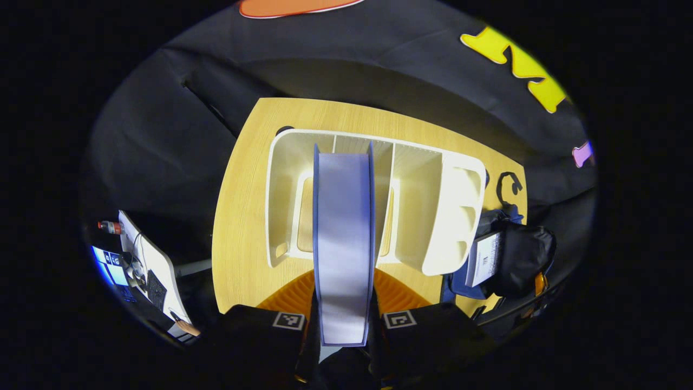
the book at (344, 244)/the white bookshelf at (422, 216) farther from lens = white bookshelf
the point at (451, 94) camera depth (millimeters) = 287
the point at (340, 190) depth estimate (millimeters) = 110
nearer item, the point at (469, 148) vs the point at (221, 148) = point at (469, 148)
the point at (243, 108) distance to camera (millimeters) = 472
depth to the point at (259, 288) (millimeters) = 327
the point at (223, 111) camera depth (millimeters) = 477
